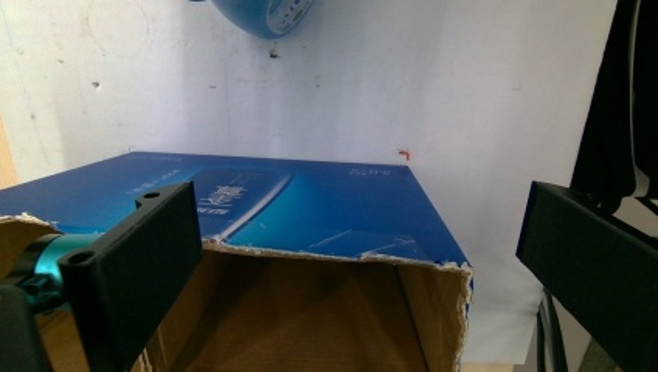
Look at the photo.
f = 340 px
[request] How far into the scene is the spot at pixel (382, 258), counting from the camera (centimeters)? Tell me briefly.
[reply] The spot at pixel (382, 258) lies at roughly 13.7 cm from the camera.
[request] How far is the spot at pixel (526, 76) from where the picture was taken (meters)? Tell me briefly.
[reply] The z-distance from the camera to the spot at pixel (526, 76) is 0.265 m.
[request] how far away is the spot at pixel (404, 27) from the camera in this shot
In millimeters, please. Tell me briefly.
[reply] Measured from the camera, the spot at pixel (404, 27) is 259 mm away.
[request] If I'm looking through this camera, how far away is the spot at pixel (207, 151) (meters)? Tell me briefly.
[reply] The depth of the spot at pixel (207, 151) is 0.294 m.
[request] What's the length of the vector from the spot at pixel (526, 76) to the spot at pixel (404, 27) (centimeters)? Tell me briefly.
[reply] Between the spot at pixel (526, 76) and the spot at pixel (404, 27), the distance is 10.5 cm.
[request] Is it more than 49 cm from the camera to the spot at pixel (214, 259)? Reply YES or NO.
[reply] NO
